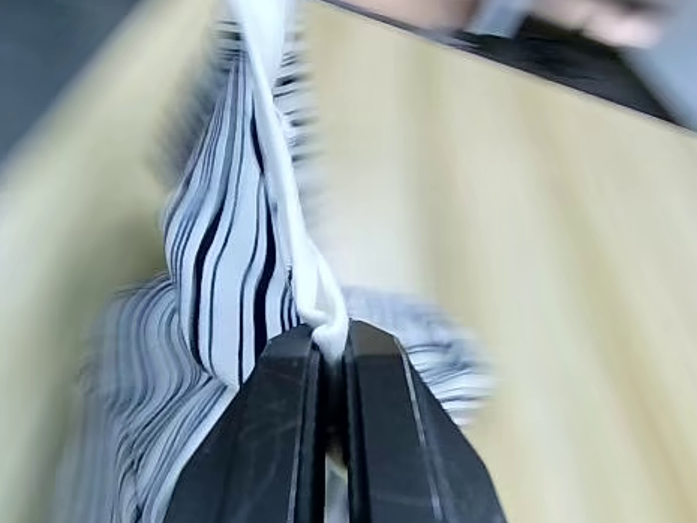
Input: How far is the surface at (50, 504) beyond the surface at (275, 373) as seen from the camera? Reply in plain English.
Output: Depth difference is 11.3 cm.
Input: How much further from the camera does the surface at (80, 376) appear to be than the surface at (370, 333)? Reply in plain English.
Output: Estimated 13.3 cm.
Input: If I'm looking through this camera, how far away is the surface at (421, 357)? Reply in plain English.
Output: Around 27.9 cm.
Input: I need to know: is the surface at (224, 424) nearer the camera than the surface at (483, 390) is?
Output: Yes
